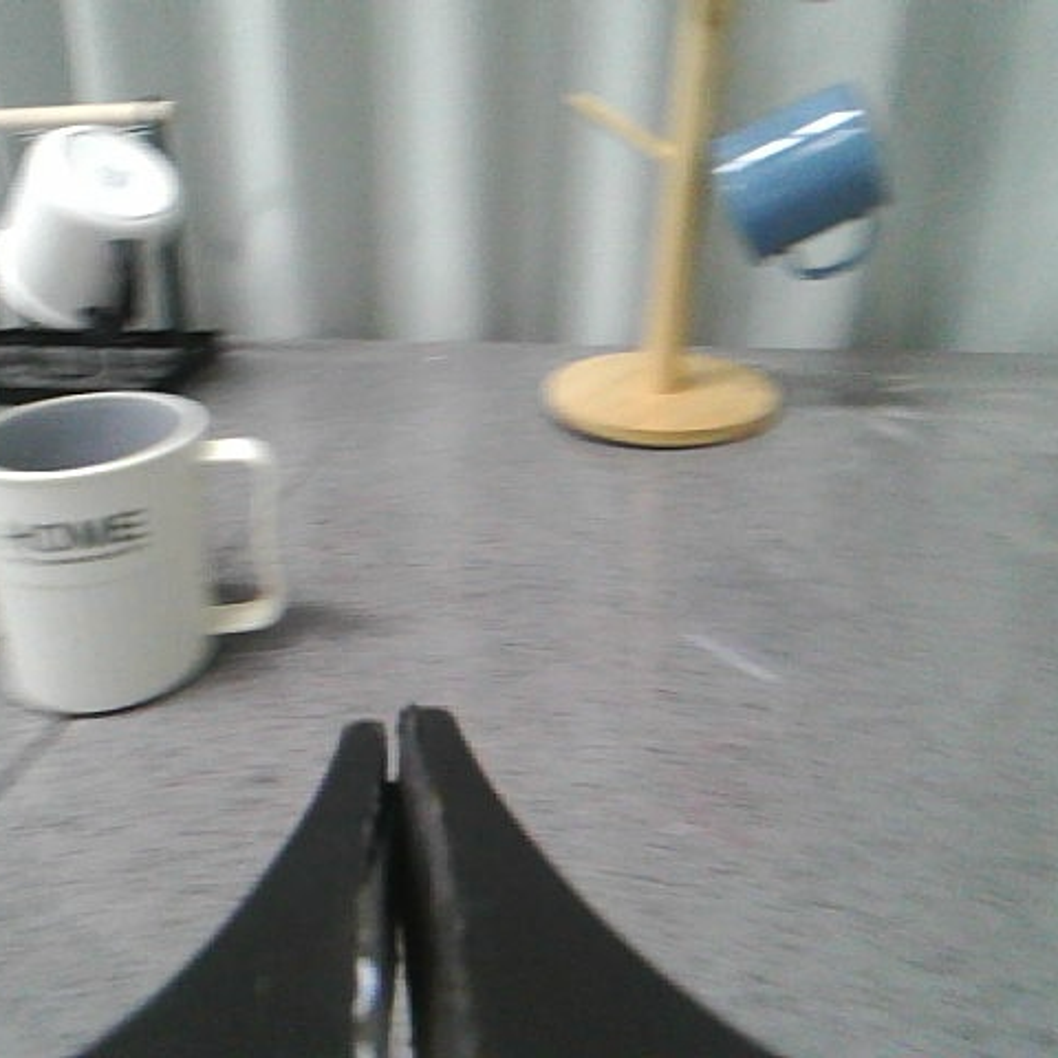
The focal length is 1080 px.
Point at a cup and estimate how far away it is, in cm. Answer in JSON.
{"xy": [78, 486], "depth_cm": 35.0}
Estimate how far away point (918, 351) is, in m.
0.703
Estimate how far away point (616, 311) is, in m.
0.756
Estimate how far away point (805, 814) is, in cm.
32.6
